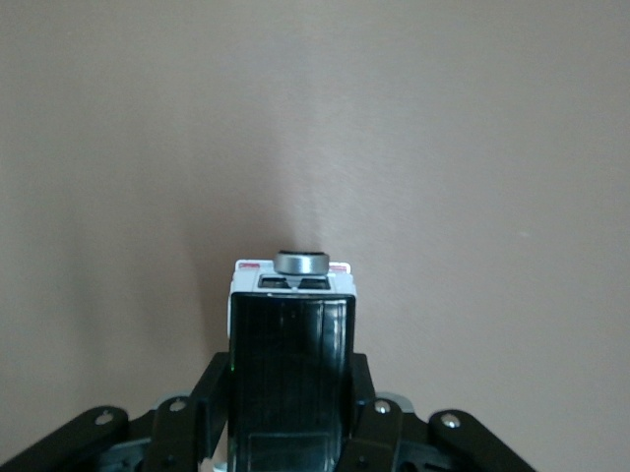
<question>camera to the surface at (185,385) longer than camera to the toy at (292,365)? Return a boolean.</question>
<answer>True</answer>
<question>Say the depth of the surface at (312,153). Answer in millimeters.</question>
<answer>201</answer>
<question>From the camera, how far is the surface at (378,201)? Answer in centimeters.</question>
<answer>20.7</answer>
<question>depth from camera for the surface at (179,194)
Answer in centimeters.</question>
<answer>19.4</answer>
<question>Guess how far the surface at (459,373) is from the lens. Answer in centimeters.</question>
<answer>21.8</answer>
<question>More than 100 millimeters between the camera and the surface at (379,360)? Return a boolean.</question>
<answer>True</answer>
